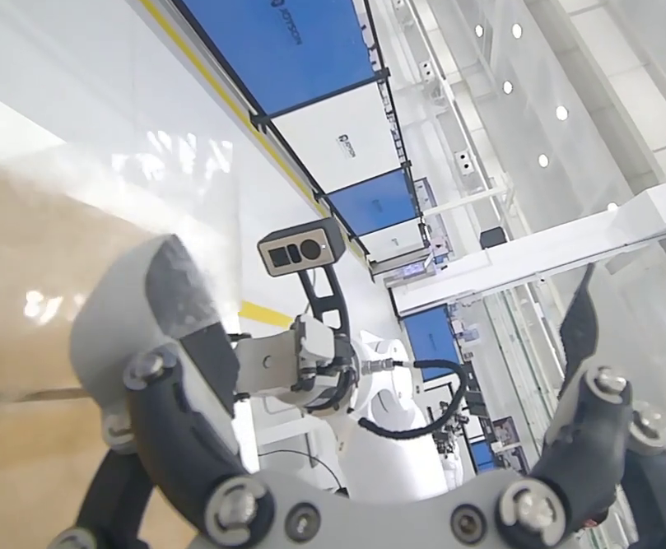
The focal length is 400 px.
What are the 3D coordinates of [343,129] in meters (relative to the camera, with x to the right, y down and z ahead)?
(0.092, -1.263, 3.361)

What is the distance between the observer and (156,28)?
81.83 inches

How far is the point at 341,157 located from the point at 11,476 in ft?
12.154

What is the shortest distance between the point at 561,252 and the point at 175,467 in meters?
5.409

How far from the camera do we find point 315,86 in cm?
287.3

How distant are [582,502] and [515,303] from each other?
23.794ft

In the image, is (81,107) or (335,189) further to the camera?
(335,189)

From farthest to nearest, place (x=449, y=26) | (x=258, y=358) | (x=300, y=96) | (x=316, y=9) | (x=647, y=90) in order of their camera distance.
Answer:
(x=449, y=26) > (x=647, y=90) > (x=300, y=96) > (x=316, y=9) > (x=258, y=358)

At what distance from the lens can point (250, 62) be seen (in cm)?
258.1

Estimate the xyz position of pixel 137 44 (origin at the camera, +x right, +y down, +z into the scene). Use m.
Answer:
(-0.937, -1.090, 1.874)

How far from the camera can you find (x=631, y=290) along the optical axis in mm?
4785

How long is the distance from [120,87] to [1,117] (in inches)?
60.03

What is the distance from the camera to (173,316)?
0.095 meters

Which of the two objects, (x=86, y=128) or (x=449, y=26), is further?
(x=449, y=26)

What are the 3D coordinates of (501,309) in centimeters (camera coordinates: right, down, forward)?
(298.5, 63.8, 672.6)

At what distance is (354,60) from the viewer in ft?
8.957

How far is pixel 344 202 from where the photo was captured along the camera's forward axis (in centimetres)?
438.2

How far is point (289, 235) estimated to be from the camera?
1.084ft

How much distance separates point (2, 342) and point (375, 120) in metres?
3.451

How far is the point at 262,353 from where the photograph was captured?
295 mm

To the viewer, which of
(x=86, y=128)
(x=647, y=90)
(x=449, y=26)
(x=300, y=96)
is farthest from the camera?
(x=449, y=26)

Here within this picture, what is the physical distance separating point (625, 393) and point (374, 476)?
13.14 inches

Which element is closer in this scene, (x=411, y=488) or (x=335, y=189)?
(x=411, y=488)
